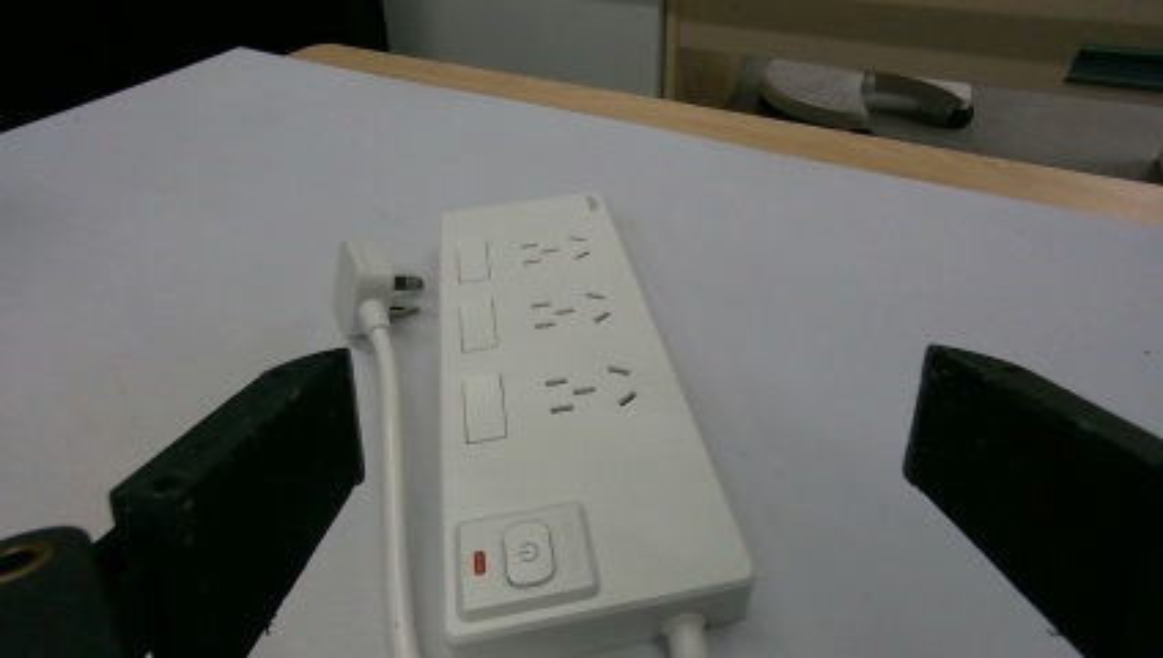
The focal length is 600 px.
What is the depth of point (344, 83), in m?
0.518
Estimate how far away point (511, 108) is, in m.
0.458
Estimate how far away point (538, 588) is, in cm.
15.6
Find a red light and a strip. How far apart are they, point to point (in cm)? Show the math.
Red light: at (481, 563), depth ≈ 16.2 cm
Strip: at (577, 412), depth ≈ 20.2 cm
Offset across the image ≈ 4.4 cm
Depth offset = 20.2 - 16.2 = 4.0 cm
Total distance = sqrt(offset across the image^2 + depth offset^2) = sqrt(4.4^2 + 4.0^2) = 5.9 cm
